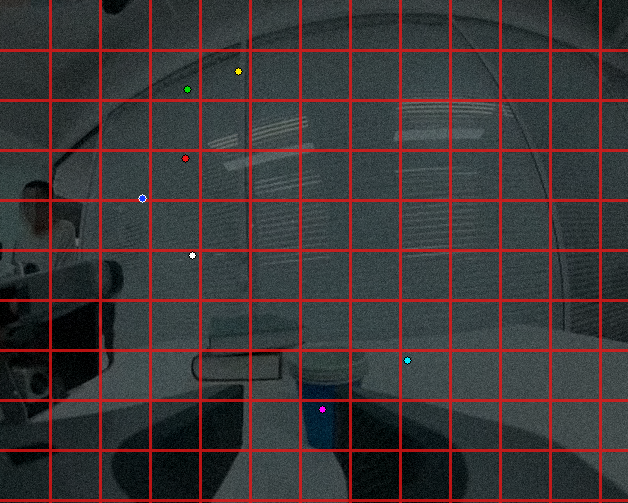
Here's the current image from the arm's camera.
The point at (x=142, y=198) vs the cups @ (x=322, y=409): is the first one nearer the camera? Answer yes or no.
No.

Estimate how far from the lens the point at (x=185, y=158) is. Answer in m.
0.873 m.

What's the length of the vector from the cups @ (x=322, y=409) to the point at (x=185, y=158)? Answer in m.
1.074 m.

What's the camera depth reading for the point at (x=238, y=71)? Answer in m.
0.925 m.

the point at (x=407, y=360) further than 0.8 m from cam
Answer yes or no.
No.

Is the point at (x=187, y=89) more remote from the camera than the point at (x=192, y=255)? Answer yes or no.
Yes.

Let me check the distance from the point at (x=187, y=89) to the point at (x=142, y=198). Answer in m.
0.659 m.

